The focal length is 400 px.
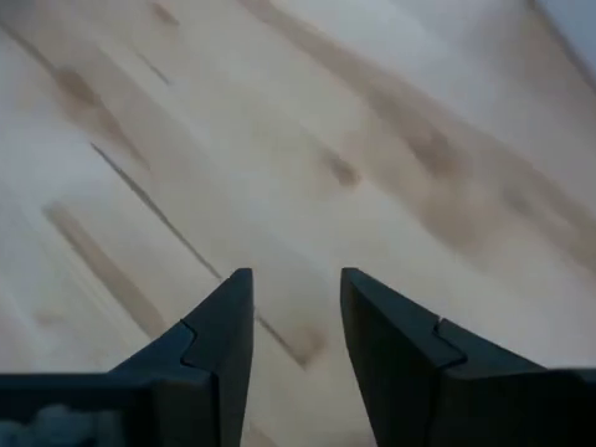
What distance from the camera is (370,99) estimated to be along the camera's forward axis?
21.6 cm

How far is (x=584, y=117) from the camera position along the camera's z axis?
0.21 meters

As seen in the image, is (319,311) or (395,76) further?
(395,76)

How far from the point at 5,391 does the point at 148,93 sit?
0.22 metres

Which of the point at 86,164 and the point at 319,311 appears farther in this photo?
the point at 86,164

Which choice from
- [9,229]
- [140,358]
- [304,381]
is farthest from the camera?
[9,229]

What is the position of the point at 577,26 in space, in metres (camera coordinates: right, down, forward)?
(0.137, -0.097, 0.207)

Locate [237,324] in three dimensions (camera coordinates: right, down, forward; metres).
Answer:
(-0.011, 0.018, 0.072)

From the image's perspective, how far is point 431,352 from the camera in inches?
2.59

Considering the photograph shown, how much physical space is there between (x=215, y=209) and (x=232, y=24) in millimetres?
111

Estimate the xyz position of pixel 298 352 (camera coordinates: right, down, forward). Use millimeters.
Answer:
(0, 60, 189)

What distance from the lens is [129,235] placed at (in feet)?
0.67

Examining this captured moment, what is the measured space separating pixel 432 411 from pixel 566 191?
179mm

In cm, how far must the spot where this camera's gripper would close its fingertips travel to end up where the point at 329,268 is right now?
8.8

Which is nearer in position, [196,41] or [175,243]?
[175,243]

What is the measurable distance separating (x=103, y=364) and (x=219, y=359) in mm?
162

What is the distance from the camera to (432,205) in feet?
0.66

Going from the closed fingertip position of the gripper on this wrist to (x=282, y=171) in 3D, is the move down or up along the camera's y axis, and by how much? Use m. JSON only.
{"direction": "up", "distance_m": 0.045}

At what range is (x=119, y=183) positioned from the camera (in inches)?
8.31

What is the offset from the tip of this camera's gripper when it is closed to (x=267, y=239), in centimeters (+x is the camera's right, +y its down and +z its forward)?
(-1.7, -1.0, 9.1)

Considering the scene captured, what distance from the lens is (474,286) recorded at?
0.19m

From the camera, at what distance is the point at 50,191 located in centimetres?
21.1

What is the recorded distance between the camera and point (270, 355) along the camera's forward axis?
188 millimetres

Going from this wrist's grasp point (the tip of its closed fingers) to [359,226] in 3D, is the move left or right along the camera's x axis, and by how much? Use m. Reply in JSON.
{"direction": "right", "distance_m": 0.028}

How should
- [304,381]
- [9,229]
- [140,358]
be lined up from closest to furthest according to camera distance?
[140,358] < [304,381] < [9,229]

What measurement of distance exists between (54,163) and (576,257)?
270mm

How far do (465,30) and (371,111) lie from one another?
69 mm
